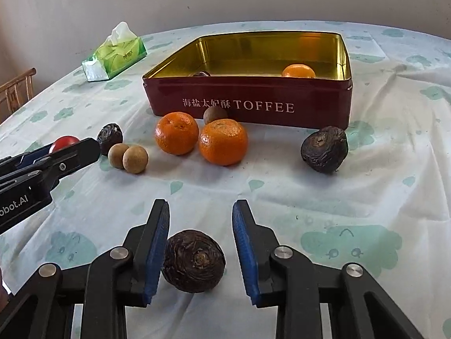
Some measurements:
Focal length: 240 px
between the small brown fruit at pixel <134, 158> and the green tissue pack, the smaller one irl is the small brown fruit.
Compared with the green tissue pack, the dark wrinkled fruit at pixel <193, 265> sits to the right in the photo.
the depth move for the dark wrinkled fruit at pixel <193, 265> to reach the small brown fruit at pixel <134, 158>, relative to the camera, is farther
